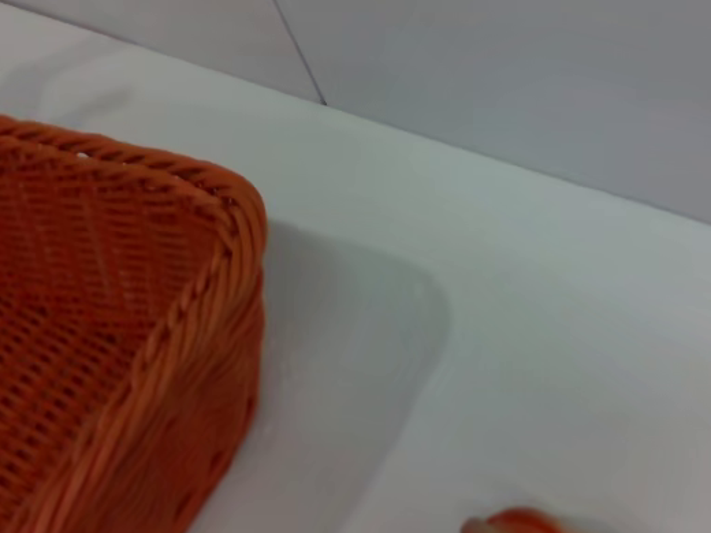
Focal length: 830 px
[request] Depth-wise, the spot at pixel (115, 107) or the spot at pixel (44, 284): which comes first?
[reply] The spot at pixel (44, 284).
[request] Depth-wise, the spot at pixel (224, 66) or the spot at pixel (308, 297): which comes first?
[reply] The spot at pixel (308, 297).
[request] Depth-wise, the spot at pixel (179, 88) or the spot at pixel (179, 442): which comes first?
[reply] The spot at pixel (179, 442).
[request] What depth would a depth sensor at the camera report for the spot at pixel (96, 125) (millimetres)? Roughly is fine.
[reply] Around 464 mm.
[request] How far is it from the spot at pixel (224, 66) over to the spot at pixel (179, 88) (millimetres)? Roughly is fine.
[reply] Around 30 mm.
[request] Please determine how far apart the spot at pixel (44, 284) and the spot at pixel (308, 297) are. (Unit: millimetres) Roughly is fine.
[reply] Around 109 mm.
